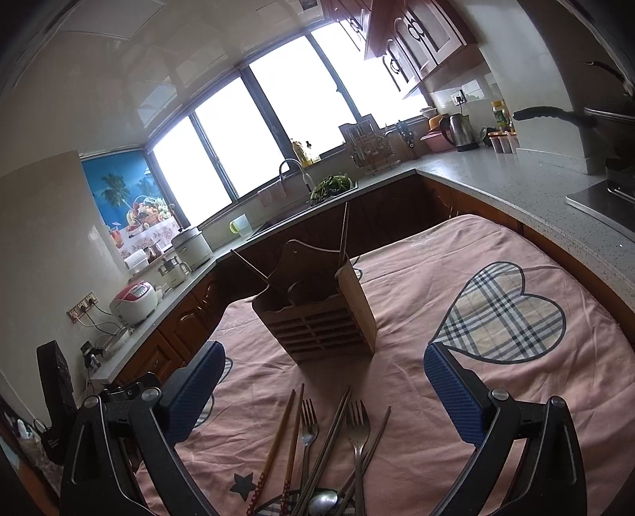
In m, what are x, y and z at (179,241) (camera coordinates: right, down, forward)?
(-1.081, -0.231, 1.612)

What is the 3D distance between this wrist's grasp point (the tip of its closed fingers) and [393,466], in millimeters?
179

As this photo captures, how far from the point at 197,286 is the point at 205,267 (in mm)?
230

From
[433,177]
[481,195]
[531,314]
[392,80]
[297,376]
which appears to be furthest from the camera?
[392,80]

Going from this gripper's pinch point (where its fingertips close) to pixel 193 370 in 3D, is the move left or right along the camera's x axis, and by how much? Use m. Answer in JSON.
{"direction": "left", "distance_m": 0.054}

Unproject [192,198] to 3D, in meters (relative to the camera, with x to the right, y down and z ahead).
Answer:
(-1.354, -0.770, 2.198)

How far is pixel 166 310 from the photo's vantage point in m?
1.102

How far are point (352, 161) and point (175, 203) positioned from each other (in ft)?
6.119

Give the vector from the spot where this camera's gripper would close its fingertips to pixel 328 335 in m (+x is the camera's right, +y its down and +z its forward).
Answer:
(0.006, 0.054, 0.214)

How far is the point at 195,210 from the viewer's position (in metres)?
2.259

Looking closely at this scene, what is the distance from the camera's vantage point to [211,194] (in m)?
2.164

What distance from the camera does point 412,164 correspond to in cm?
133.7

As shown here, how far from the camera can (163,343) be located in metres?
1.008

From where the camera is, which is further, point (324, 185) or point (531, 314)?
point (324, 185)

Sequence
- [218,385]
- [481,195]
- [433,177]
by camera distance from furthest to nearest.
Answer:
[433,177], [481,195], [218,385]

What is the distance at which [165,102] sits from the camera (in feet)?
4.746

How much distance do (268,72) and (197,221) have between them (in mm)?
1658

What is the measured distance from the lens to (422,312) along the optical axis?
365 mm

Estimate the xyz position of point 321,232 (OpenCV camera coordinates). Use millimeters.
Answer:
(-9, -237, 1434)

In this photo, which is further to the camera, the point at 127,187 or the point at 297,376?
the point at 127,187

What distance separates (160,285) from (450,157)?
6.672 ft

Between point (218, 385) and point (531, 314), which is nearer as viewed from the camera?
point (531, 314)

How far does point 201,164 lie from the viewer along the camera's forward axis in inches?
79.61

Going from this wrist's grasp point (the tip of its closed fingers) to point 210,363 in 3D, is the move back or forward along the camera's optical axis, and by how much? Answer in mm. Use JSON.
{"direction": "back", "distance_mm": 34}

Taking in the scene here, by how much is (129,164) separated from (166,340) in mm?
1916

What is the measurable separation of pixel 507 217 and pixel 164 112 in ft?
8.801

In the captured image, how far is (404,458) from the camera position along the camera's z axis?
183 millimetres
